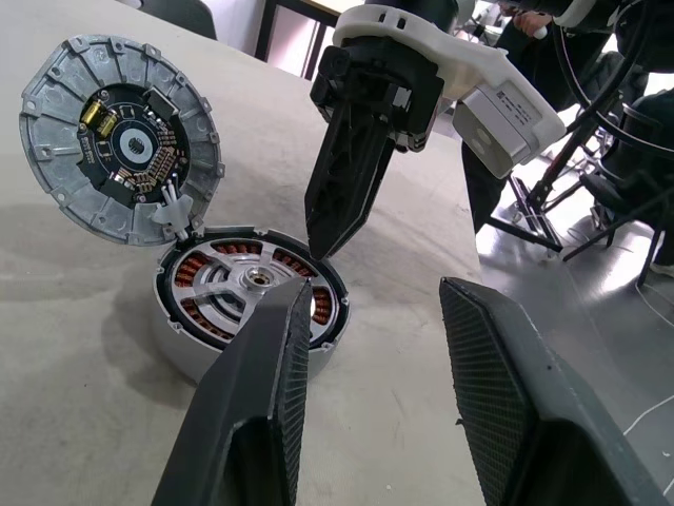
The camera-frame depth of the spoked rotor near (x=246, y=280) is 20 cm.
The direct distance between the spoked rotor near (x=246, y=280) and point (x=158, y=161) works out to 7 cm.
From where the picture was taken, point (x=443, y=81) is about 20 cm away.
